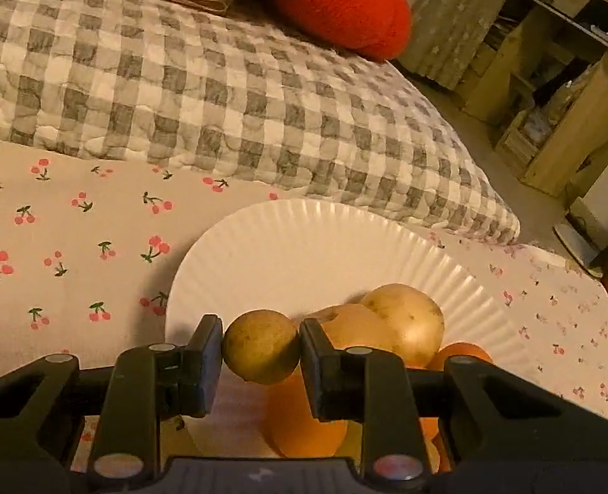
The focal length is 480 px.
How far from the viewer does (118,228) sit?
241 millimetres

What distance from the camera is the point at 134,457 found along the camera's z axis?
63 millimetres

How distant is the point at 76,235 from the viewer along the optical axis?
8.83 inches

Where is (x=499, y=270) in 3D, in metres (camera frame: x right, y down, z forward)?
(0.180, 0.023, 0.412)

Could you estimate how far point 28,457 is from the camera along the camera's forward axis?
0.184 feet

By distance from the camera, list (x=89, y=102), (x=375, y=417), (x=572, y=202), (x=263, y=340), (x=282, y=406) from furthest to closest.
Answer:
(x=572, y=202)
(x=89, y=102)
(x=282, y=406)
(x=263, y=340)
(x=375, y=417)

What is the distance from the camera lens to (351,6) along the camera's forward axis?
0.38 metres

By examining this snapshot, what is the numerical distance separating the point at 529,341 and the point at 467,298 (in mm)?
130

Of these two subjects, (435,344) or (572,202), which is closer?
(435,344)

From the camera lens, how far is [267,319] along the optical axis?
0.470 feet

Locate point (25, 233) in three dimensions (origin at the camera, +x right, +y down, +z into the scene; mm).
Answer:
(-140, -5, 210)

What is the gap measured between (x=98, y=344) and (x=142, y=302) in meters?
0.03

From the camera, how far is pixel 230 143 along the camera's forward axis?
305 mm

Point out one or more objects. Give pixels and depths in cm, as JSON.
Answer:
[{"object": "brownish round fruit", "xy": [261, 344], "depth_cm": 13.8}]

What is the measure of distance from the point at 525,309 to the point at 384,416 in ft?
1.21

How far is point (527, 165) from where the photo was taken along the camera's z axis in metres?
1.81

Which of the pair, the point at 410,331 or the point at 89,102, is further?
the point at 89,102

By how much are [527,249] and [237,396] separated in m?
0.41
